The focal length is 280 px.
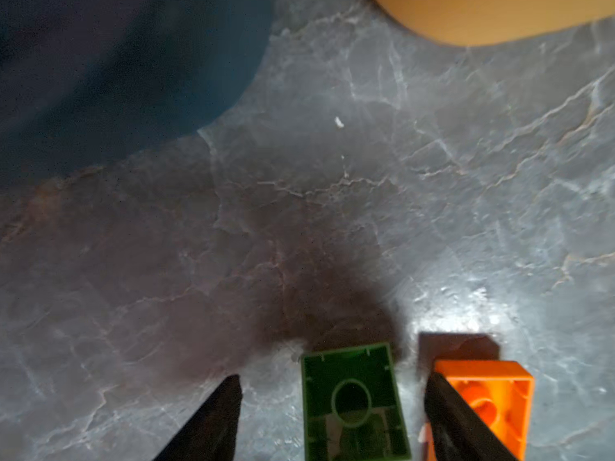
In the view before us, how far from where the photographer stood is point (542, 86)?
8.8 cm

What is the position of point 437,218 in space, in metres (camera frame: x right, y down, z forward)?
(0.048, -0.004, 0.098)

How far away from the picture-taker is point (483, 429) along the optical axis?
2.53 inches

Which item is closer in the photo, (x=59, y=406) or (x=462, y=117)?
(x=462, y=117)

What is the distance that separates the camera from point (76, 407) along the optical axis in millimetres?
121

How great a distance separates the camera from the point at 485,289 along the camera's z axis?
3.93 inches

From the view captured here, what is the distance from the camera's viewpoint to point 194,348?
0.113 metres

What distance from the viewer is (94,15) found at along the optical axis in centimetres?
9.4

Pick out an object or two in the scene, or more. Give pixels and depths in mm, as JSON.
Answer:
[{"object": "grey stone-patterned bench", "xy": [496, 180], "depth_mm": 94}, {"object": "small green plastic brick", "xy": [351, 409], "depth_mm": 93}, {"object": "flat orange plastic brick", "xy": [496, 397], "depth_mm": 98}]

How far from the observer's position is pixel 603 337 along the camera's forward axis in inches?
3.88

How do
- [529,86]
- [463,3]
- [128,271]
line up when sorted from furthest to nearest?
[128,271]
[529,86]
[463,3]

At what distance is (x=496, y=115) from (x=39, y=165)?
0.515 feet

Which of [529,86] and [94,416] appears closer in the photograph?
[529,86]

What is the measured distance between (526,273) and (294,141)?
98 millimetres

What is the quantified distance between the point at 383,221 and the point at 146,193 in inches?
3.38

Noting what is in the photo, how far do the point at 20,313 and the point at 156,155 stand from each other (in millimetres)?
79

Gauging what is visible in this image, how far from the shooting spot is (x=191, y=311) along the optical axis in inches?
4.36

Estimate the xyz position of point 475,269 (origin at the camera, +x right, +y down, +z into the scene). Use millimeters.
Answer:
(64, 14, 99)
